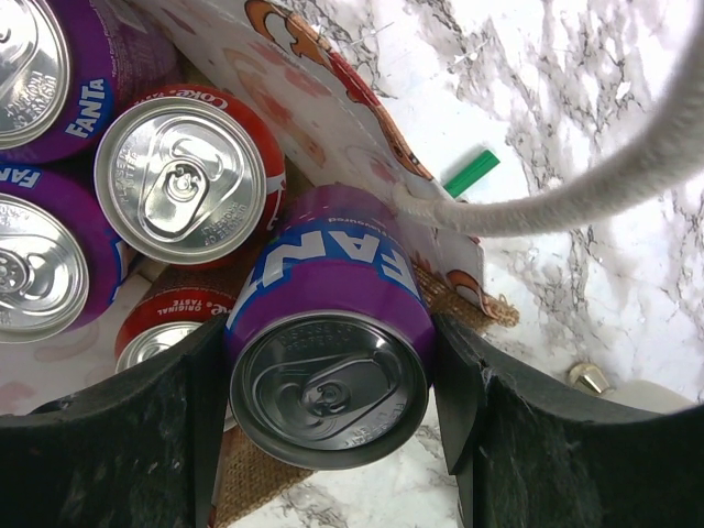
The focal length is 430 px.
**Question:** Please check if the purple Fanta can @ (331, 334)'s width goes beyond 8 centimetres. True or false?
**Answer:** false

